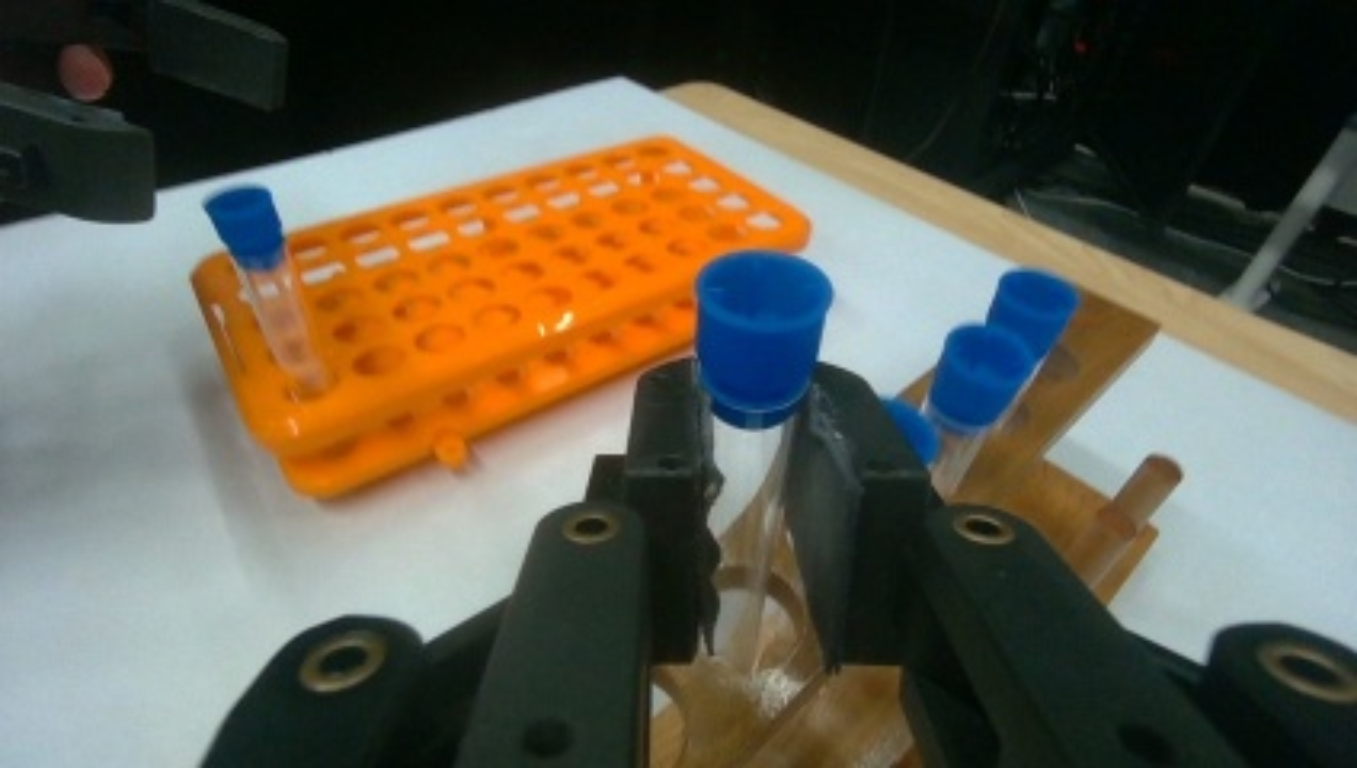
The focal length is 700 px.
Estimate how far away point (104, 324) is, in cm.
32.7
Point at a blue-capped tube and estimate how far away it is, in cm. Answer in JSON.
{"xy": [241, 212], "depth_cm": 17.9}
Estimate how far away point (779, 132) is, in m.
0.563
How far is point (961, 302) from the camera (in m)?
0.362
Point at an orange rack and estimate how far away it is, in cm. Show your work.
Location: (497, 292)
Edges: (231, 388), (808, 230)
Size in pixels = sqrt((808 - 231)^2 + (388 - 230)^2) = 598 px
Physical size ≈ 23.7 cm
Depth = focal length * physical size / size in pixels = 700 * 23.7 / 598 = 27.7 cm
